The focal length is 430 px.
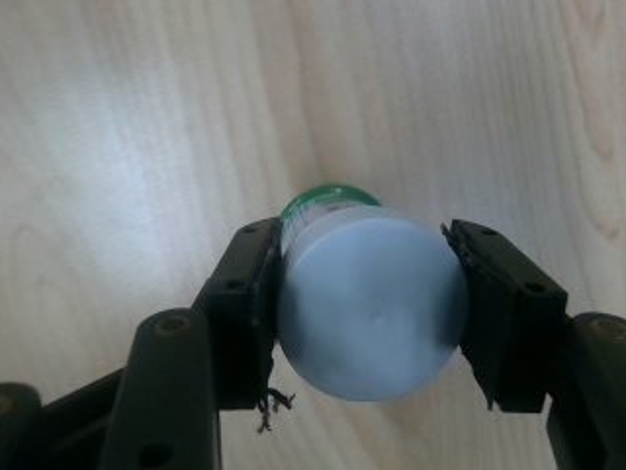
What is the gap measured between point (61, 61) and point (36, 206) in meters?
0.052

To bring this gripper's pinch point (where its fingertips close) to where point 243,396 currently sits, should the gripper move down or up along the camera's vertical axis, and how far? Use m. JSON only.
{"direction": "down", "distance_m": 0.023}

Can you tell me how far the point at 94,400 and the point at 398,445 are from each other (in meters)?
0.158

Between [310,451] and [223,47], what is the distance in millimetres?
167

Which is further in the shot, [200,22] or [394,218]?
[200,22]

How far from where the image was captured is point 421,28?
0.151 m

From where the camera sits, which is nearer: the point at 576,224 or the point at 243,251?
the point at 243,251

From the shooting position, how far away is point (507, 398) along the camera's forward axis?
7.6cm

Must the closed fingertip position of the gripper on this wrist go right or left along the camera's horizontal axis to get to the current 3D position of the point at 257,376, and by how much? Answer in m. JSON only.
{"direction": "left", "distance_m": 0.021}

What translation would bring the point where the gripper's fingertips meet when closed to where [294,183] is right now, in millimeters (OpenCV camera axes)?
(-18, -26, 48)

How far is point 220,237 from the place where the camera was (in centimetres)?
16.3

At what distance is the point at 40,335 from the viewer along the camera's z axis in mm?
166

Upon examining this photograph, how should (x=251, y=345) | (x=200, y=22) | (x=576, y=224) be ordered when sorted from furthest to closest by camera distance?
1. (x=576, y=224)
2. (x=200, y=22)
3. (x=251, y=345)

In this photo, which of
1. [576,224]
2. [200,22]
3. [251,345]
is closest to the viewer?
[251,345]

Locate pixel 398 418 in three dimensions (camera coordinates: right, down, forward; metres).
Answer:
(0.037, 0.080, 0.185)

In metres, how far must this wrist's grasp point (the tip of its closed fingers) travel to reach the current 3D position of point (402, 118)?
0.071

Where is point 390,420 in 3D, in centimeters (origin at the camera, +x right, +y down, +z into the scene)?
(3.4, 8.1, 18.5)

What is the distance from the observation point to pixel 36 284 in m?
0.162

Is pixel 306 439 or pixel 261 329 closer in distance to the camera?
pixel 261 329

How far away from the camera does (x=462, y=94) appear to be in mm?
157

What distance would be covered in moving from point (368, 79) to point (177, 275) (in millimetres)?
103

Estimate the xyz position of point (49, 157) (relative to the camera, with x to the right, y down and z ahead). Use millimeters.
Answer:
(-93, -27, 152)

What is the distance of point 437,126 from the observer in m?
0.159

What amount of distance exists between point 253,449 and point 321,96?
0.148 meters

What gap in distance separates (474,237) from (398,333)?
0.091 ft

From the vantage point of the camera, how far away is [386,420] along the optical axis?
185mm

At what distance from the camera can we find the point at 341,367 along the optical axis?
3.26 inches
